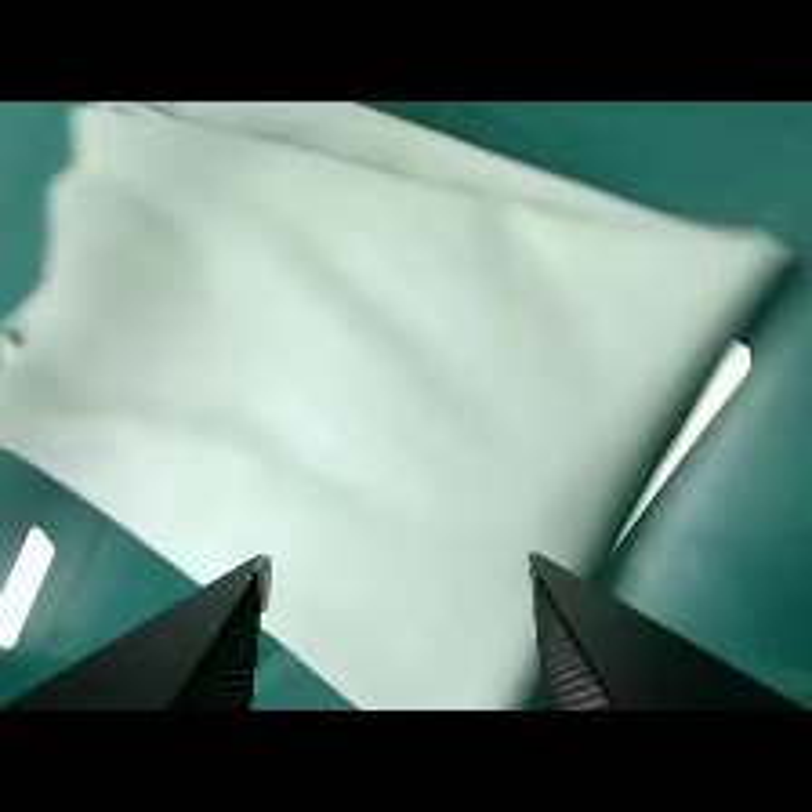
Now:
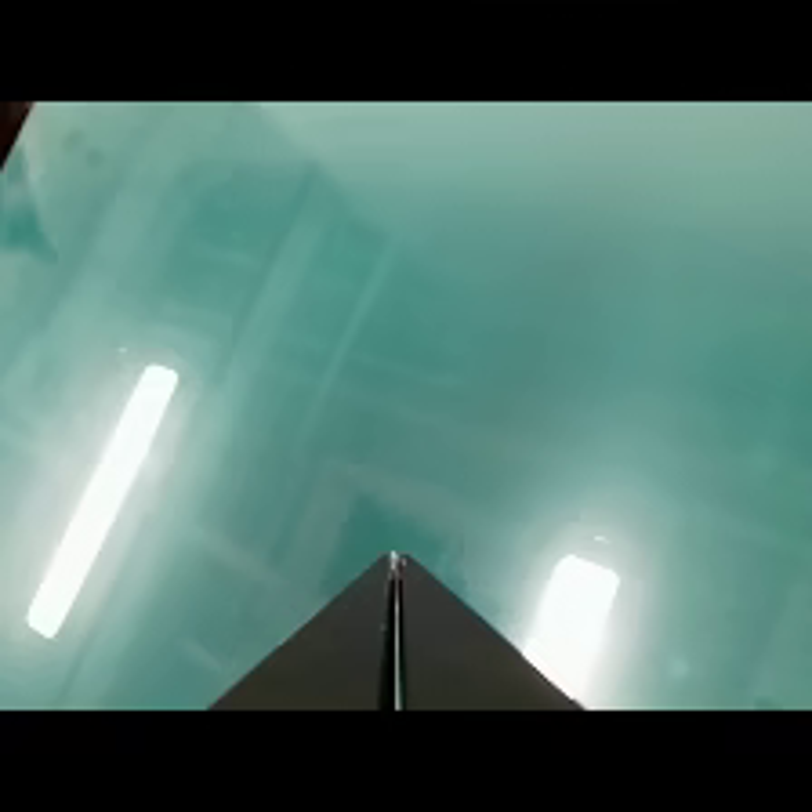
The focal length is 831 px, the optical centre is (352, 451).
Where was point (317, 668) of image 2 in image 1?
on the gripper
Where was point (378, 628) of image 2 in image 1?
on the gripper
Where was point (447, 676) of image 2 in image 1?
on the gripper
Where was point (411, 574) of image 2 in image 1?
on the gripper
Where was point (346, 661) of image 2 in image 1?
on the gripper
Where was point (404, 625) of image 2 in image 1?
on the gripper
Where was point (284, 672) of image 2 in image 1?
on the gripper
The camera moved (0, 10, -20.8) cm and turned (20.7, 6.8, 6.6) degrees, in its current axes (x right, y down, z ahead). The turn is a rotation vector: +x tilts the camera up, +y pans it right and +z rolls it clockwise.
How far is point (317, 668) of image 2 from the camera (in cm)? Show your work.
Match in image 1: it moves with the camera, so can't triangulate
Estimated depth ≈ 11.7 cm
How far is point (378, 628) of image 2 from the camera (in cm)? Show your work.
Match in image 1: it moves with the camera, so can't triangulate
Estimated depth ≈ 13.3 cm
